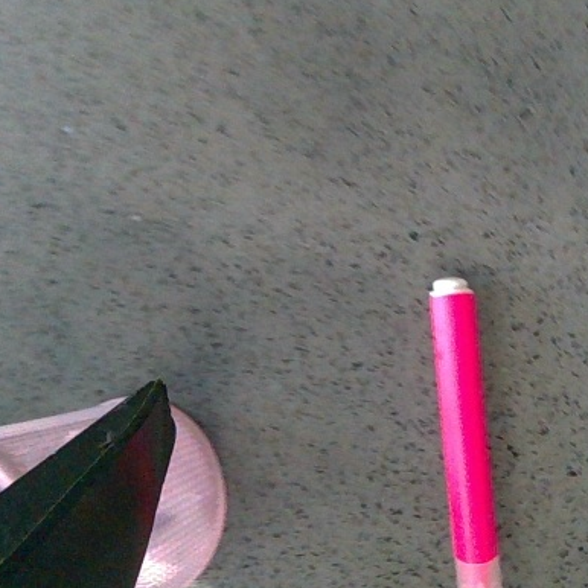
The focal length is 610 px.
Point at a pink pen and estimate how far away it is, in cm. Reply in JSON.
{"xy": [451, 297], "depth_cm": 21.6}
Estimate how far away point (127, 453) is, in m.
0.084
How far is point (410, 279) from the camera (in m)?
0.233
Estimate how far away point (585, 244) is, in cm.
21.8
